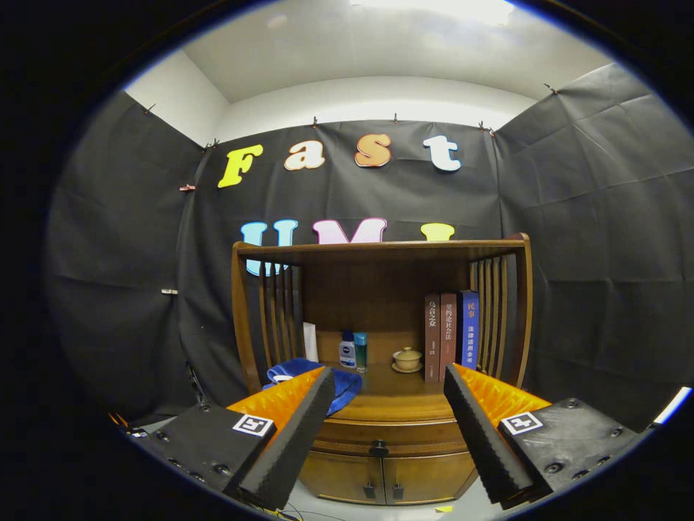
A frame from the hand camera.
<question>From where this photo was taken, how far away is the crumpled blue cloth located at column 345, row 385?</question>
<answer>44.9 cm.</answer>
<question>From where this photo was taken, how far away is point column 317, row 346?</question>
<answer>72.0 cm.</answer>
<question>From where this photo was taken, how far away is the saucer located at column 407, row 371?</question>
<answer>56.4 cm.</answer>
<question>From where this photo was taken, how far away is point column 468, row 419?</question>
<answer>7.4 cm.</answer>
